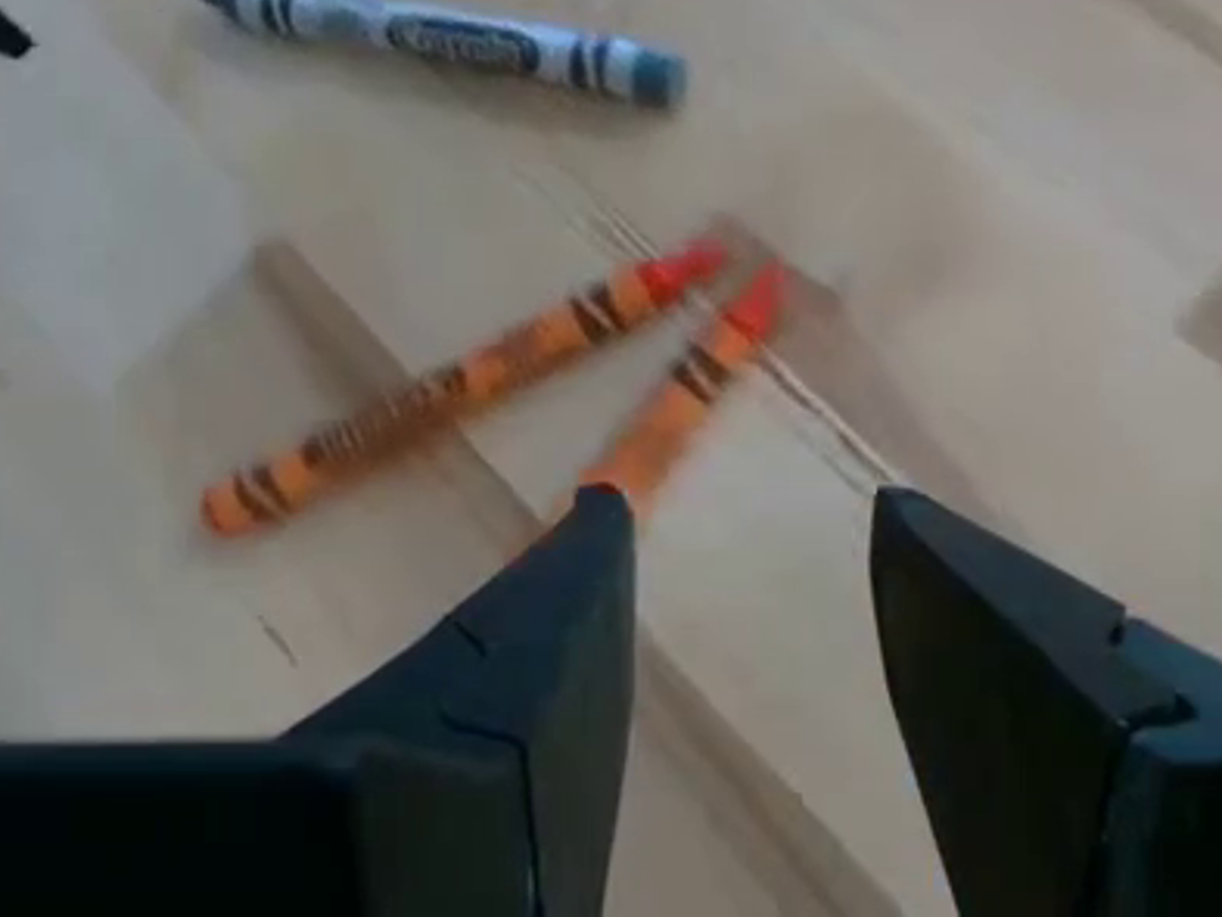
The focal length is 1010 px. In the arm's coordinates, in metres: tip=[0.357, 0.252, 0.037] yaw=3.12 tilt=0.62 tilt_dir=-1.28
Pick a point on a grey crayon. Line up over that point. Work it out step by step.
Grey crayon: pixel (436, 38)
Spot straight below the gripper: (806, 547)
Gap right in the picture ≈ -0.062 m
Gap up in the picture ≈ 0.088 m
Picture right, in the arm's axes = (cos(yaw), sin(yaw)) = (cos(3.12), sin(3.12)) = (-1.000, 0.022)
Picture up, in the arm's axes = (-sin(yaw), cos(yaw)) = (-0.022, -1.000)
Move = gap right × picture right + gap up × picture up = -0.062 × (-1.000, 0.022) + 0.088 × (-0.022, -1.000) = (0.060, -0.089) m
New position = tip + move = (0.357, 0.252) + (0.060, -0.089) = (0.417, 0.163) m
Length of the move = √(0.060² + (-0.089)²) = 0.107 m
Lined up before moving (within 0.02 m)? 0.107 ≥ 0.02, so no
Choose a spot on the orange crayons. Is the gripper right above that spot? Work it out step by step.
Orange crayons: pixel (461, 380)
Spot straight below the gripper: (806, 547)
Gap right in the picture ≈ -0.055 m
Gap up in the picture ≈ 0.027 m
Picture right, in the arm's axes = (cos(yaw), sin(yaw)) = (cos(3.12), sin(3.12)) = (-1.000, 0.022)
Picture up, in the arm's axes = (-sin(yaw), cos(yaw)) = (-0.022, -1.000)
Move = gap right × picture right + gap up × picture up = -0.055 × (-1.000, 0.022) + 0.027 × (-0.022, -1.000) = (0.054, -0.028) m
New position = tip + move = (0.357, 0.252) + (0.054, -0.028) = (0.411, 0.224) m
Length of the move = √(0.054² + (-0.028)²) = 0.061 m
Lined up (within 0.02 m)? 0.061 ≥ 0.02, so no
